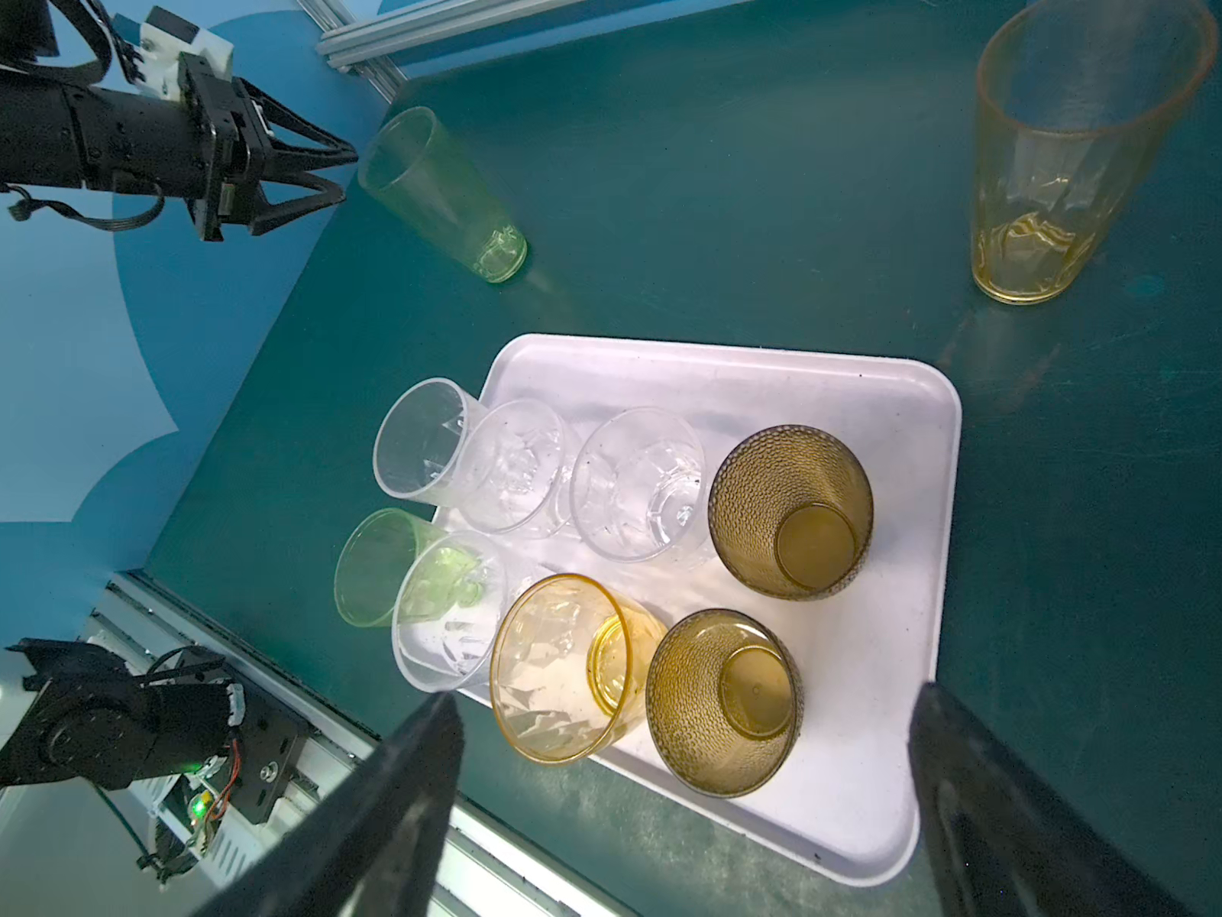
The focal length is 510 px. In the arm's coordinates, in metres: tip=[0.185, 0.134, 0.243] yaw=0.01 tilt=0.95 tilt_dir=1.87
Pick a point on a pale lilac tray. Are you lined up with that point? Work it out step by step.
Pale lilac tray: at (888, 476)
Going straight down, the gripper lands at: (823, 703)
Error right in the picture ~ 0.054 m
Error up in the picture ~ 0.119 m
Picture right, in the arm's axes = (cos(yaw), sin(yaw)) = (cos(0.01), sin(0.01)) = (1.000, 0.010)
Picture up, in the arm's axes = (-sin(yaw), cos(yaw)) = (-0.010, 1.000)
Move = error right * picture right + error up * picture up = 0.054 * (1.000, 0.010) + 0.119 * (-0.010, 1.000) = (0.053, 0.120) m
Target = tip + move = (0.185, 0.134) + (0.053, 0.120) = (0.238, 0.254) m
Distance to move = sqrt(0.053**2 + 0.120**2) = 0.131 m
Lined up (within 0.02 m)? 0.131 >= 0.02, so no
